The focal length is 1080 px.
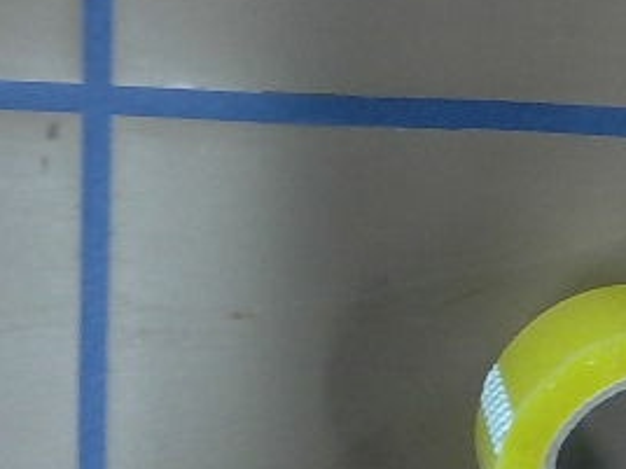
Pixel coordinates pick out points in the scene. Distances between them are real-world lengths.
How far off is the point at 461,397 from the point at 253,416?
7.4cm

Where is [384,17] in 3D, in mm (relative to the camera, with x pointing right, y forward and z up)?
(24, 355, 72)

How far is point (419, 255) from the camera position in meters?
0.37

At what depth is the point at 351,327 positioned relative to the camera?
380 millimetres

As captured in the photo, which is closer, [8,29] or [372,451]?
[8,29]

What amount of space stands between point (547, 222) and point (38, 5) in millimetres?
186

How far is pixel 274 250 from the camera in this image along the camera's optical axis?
1.230ft

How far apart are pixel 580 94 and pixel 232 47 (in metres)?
0.12

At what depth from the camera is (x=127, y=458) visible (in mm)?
395

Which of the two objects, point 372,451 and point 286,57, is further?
point 372,451

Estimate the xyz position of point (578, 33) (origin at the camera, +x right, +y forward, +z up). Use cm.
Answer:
(8.8, 35.3, 6.7)

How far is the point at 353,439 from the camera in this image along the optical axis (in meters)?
0.39

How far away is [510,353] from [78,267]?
5.98 inches

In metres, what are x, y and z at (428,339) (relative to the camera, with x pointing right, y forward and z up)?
(0.041, 0.380, -0.037)

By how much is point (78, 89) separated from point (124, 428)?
0.396 ft

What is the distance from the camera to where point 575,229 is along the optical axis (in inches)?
14.51

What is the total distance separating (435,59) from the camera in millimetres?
357

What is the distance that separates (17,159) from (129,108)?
0.04 metres

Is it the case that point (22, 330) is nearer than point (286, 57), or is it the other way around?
point (286, 57)

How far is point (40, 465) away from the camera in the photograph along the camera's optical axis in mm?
397

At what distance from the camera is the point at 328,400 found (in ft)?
1.27
